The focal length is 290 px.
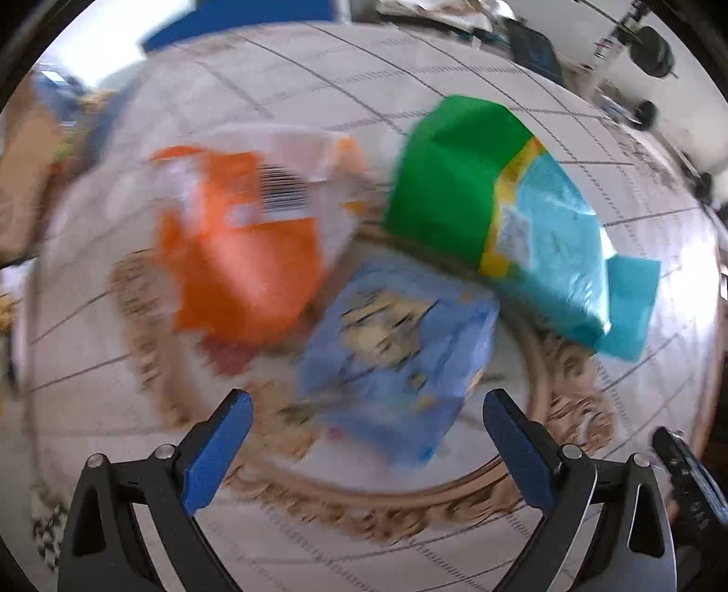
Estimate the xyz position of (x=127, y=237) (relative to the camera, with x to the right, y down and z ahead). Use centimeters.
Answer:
(-22.6, -5.9, 19.7)

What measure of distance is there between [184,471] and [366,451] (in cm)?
13.3

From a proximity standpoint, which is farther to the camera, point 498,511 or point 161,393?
point 161,393

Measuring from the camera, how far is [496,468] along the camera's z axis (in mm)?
154

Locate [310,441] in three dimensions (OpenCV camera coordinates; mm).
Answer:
(-36, 95, 167)

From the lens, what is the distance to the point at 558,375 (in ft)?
0.55

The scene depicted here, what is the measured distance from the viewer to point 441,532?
152 millimetres

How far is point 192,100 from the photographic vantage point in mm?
213

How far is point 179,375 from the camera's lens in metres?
0.18

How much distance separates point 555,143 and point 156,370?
1.294 ft

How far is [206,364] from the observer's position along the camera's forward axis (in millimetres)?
177

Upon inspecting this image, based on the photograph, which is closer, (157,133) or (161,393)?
(161,393)

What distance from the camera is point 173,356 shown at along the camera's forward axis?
17.9 centimetres

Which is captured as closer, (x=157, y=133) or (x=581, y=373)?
(x=581, y=373)

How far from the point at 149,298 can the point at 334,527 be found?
0.23 metres

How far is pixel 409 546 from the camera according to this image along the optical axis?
0.15 metres

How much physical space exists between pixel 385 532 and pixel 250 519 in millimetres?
105
